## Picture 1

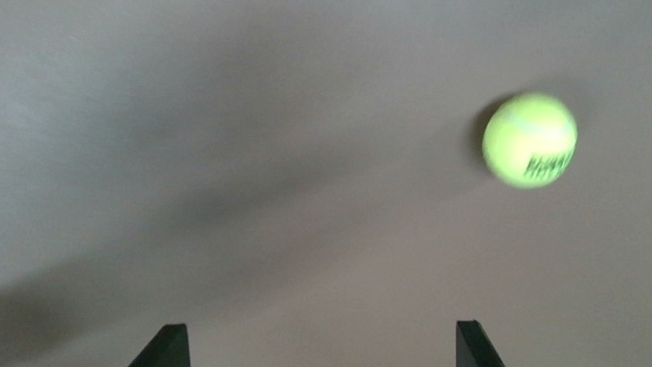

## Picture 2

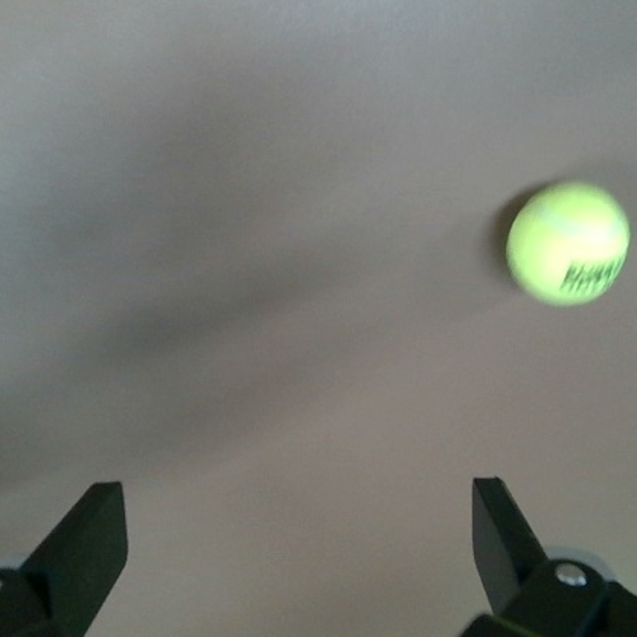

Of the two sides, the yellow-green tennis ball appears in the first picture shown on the right.
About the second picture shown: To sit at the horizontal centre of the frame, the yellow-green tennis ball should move left.
